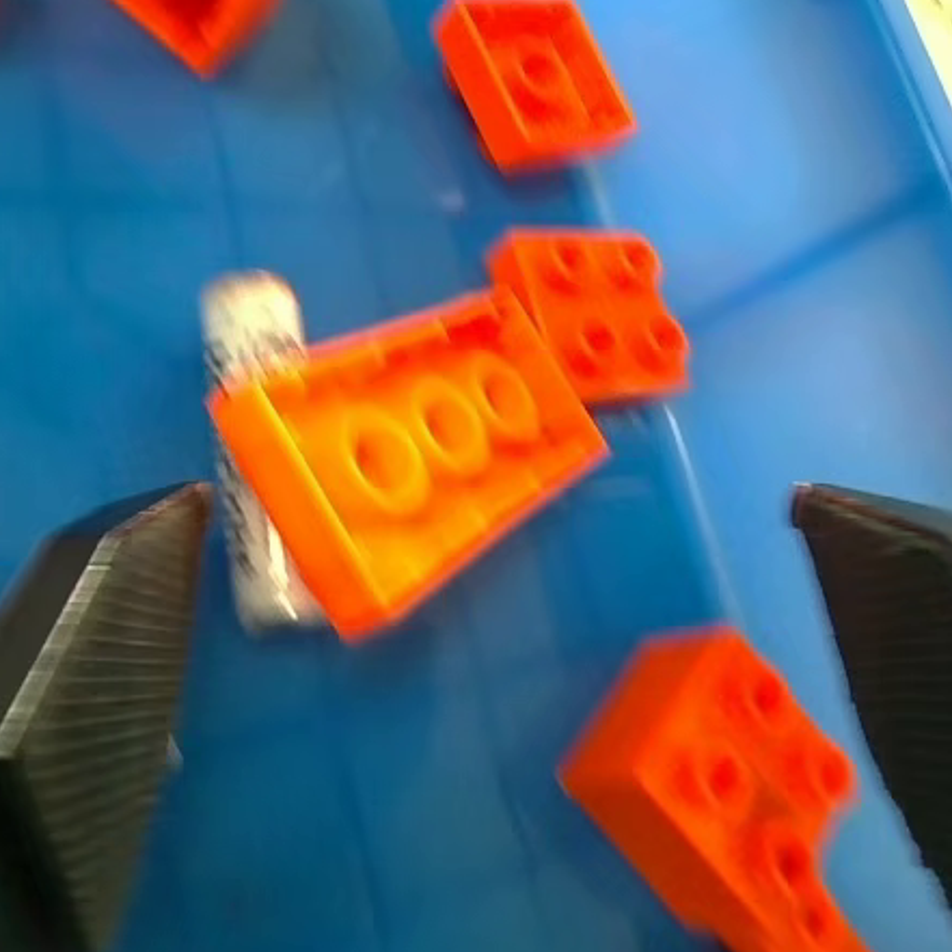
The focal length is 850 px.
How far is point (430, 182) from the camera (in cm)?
15.9
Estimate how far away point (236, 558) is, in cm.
11.0
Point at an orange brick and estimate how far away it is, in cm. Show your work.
Location: (428, 430)
Opposite edges: (352, 336), (479, 552)
Size in pixels = √((479 − 352)² + (552 − 336)²) = 251 px
Real size ≈ 3.3 cm
Distance from the camera = focal length × real size ÷ size in pixels = 850 × 3.3 ÷ 251 = 11.2 cm
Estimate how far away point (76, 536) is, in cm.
7.5
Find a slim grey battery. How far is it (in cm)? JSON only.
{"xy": [251, 314], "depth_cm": 11.7}
